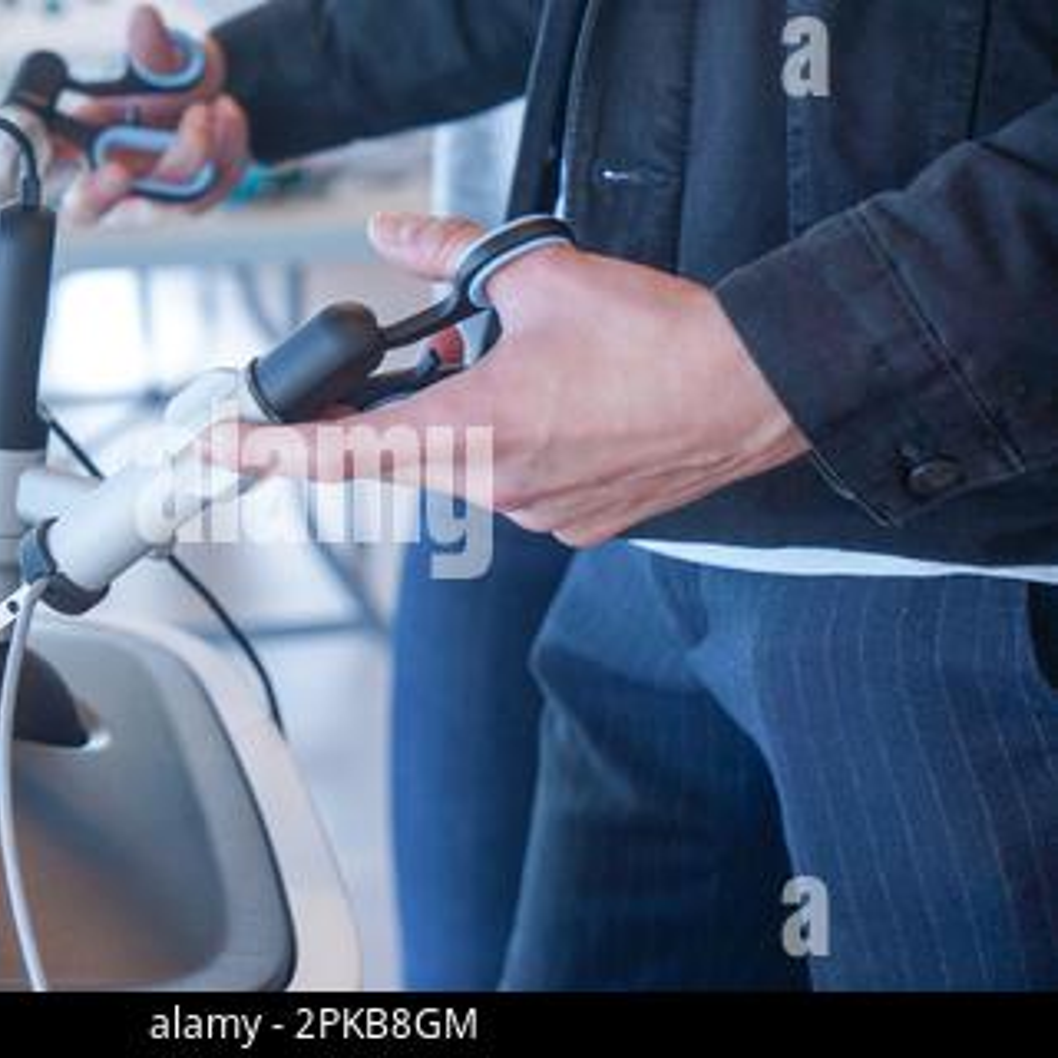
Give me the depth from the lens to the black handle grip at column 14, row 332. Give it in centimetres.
99.1

